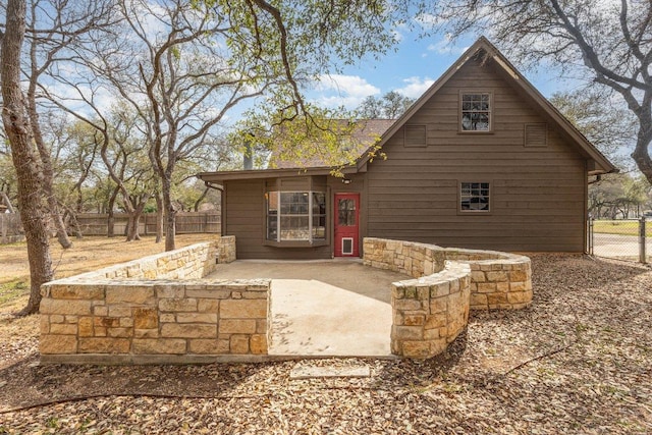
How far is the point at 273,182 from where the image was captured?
30.2 feet

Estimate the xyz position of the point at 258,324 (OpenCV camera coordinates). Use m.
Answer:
(-0.70, 1.11, 3.20)

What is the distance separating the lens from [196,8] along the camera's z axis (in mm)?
4535

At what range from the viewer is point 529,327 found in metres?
3.98

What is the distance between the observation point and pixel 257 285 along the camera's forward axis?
3223 mm

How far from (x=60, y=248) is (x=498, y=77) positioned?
18.3 meters

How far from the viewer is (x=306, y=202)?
9.16 m

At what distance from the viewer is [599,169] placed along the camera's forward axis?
907cm

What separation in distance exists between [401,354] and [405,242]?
423 cm

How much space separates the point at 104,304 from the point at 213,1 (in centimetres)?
419

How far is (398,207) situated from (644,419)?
7288 mm

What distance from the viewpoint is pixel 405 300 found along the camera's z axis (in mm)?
3162

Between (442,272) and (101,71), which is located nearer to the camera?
(442,272)

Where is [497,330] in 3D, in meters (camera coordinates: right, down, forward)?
(2.16, 1.42, 3.88)

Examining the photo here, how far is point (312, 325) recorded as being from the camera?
4125 millimetres

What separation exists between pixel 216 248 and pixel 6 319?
13.7 ft

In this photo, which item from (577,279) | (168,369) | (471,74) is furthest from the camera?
(471,74)

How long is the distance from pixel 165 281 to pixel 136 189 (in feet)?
59.1

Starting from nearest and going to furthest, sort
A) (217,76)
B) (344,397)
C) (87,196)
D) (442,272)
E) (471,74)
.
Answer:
(344,397), (442,272), (471,74), (217,76), (87,196)

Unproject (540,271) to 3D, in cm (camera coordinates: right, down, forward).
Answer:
(494, 124, 710)

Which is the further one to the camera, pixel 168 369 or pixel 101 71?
pixel 101 71

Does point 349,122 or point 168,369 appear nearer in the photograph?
point 168,369

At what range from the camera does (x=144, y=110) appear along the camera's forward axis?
16.7 metres
